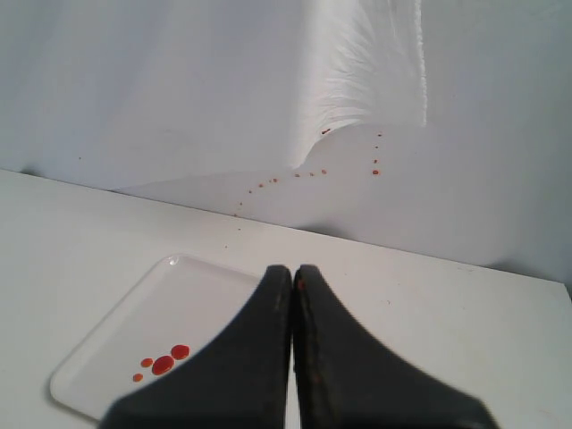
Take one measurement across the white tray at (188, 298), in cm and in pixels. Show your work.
Actual size ~ 26.5 cm
Edges: (78, 411), (218, 266)
Apparent size = sqrt((218 - 78)**2 + (411 - 266)**2) = 202 px
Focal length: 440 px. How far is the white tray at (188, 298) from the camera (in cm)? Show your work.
Depth = focal length * actual size / apparent size = 440 * 26.5 / 202 = 57.7 cm
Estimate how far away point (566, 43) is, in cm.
53.8
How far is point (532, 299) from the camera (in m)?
0.685
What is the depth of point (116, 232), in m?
0.744
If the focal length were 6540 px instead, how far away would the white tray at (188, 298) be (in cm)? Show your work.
Depth = focal length * actual size / apparent size = 6540 * 26.5 / 202 = 858.0 cm
